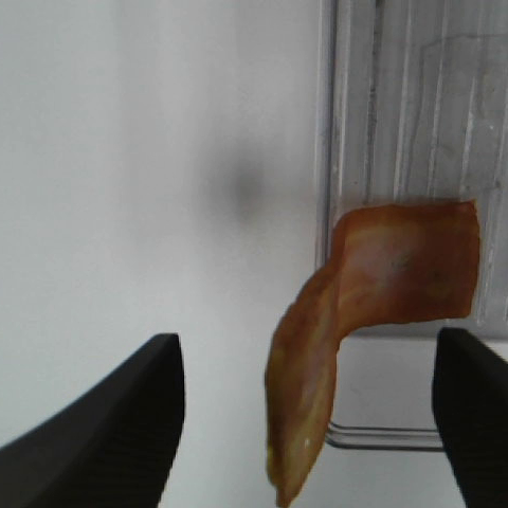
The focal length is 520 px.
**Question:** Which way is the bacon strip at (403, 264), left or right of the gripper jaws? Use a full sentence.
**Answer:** To grasp the bacon strip at (403, 264), the jaws have to slide right.

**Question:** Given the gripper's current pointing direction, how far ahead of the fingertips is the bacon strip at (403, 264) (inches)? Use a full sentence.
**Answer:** Along the gripper's pointing direction, the bacon strip at (403, 264) lies ahead of the fingertips by 2.4 in.

